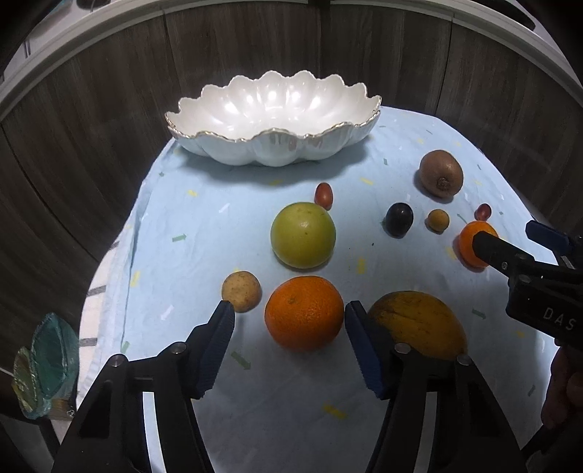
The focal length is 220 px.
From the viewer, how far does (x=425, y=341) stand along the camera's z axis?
0.102 m

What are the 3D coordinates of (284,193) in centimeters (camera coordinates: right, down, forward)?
(-0.4, -5.3, 21.8)

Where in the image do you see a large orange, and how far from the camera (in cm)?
[304,313], 11.0 cm

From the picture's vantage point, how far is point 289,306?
113 mm

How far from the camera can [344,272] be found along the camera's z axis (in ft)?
0.547

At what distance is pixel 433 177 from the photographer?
194mm

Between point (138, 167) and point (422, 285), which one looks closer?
point (422, 285)

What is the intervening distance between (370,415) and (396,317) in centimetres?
6.6

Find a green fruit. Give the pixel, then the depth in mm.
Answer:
(302,234), 144 mm

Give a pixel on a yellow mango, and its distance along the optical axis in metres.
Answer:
[418,324], 0.109 metres

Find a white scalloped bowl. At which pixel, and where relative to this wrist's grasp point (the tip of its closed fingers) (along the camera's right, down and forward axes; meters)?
[255,153], offset (-0.030, -0.120, 0.059)

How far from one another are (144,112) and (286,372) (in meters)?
0.514

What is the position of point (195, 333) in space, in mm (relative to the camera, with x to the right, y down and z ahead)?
(-39, 35, 82)

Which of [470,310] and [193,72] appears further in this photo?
[193,72]

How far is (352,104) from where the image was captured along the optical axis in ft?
0.906

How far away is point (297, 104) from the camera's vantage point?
0.332m

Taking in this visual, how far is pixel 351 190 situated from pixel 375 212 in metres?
0.036

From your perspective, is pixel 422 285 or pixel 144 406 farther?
pixel 422 285

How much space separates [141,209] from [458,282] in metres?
0.328

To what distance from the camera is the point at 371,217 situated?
0.199m

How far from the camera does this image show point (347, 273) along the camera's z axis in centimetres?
16.7
